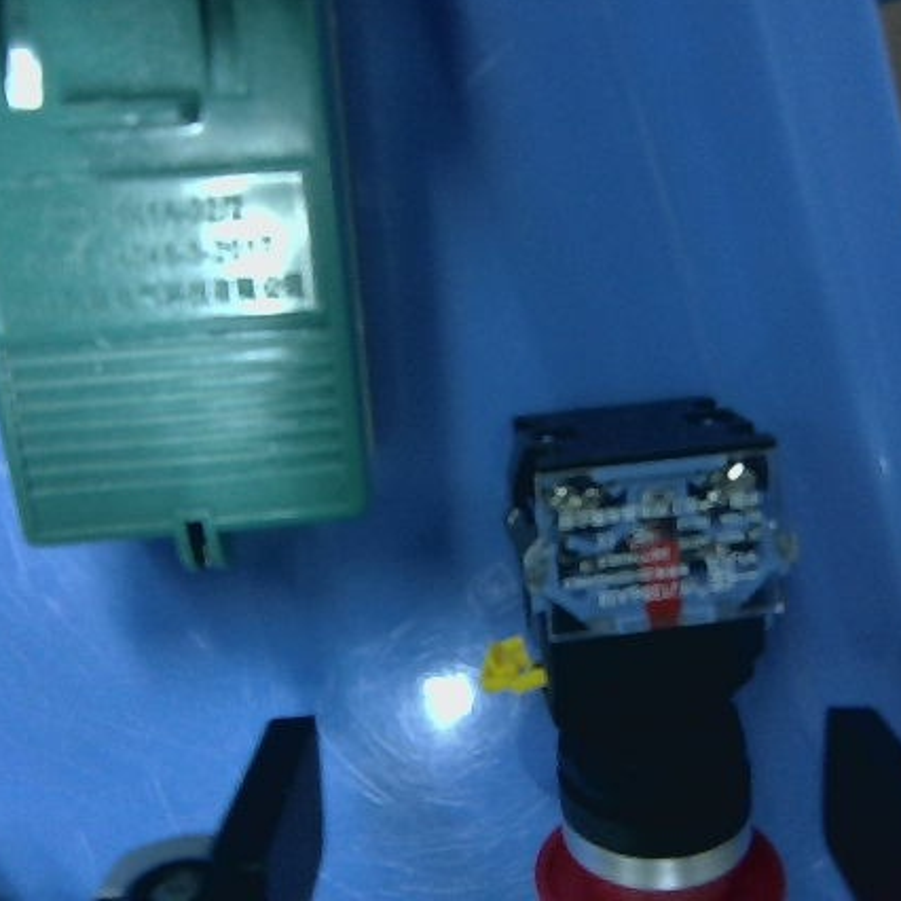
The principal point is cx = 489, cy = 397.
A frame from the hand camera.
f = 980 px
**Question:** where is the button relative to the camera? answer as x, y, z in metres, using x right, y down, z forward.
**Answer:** (0.023, 0.026, 0.134)

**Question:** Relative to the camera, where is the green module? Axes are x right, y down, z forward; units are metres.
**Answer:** (-0.039, -0.010, 0.115)

